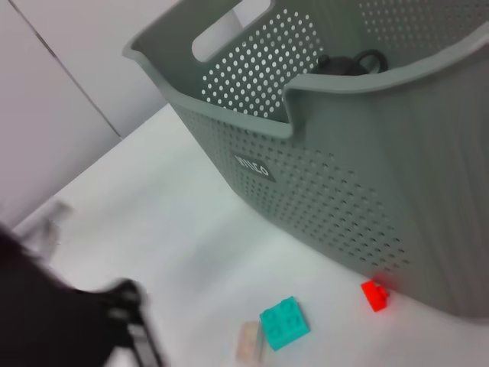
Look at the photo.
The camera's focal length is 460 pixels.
The true width of the teal block seen at (284,324) is 0.032 metres.
The teal block seen at (284,324) appears at a camera distance of 0.354 metres.
The small red block seen at (376,293) is roughly 0.015 metres across.
The small dark label seen at (252,164) lies at roughly 0.351 metres from the camera.
